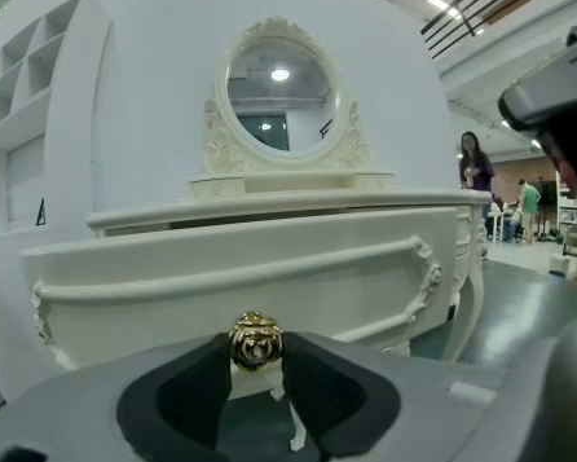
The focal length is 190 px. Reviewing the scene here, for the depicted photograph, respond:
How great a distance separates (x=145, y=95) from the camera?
0.593 meters

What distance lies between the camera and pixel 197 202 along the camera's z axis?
0.279 metres

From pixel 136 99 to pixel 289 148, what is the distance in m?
0.689

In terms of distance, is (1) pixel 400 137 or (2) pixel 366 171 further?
(1) pixel 400 137

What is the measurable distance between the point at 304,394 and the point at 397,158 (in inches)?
39.74

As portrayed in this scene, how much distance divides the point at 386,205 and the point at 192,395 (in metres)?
0.414

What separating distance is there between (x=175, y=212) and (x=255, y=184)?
383 mm

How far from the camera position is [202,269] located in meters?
0.122

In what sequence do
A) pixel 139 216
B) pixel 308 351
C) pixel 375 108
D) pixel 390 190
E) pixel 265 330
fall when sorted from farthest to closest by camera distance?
pixel 375 108
pixel 390 190
pixel 139 216
pixel 265 330
pixel 308 351

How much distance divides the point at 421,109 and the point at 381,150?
431 mm

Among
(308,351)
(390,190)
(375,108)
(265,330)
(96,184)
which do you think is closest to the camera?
(308,351)

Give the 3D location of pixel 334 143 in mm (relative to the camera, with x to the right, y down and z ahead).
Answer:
(192, -356, 766)

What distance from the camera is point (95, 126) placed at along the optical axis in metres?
0.546

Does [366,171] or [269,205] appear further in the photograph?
[366,171]

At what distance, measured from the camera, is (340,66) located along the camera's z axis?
0.766 metres

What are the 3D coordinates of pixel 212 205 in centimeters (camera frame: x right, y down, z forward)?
(-11.6, -4.1, 28.5)

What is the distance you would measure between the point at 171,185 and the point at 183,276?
683 millimetres

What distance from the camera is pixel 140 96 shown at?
23.14 inches

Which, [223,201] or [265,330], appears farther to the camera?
[223,201]

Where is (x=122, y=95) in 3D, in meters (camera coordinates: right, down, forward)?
(-0.686, -0.610, 0.565)

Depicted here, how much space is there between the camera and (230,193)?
57.7 cm

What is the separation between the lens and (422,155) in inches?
35.14

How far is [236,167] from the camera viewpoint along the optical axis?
68.5cm
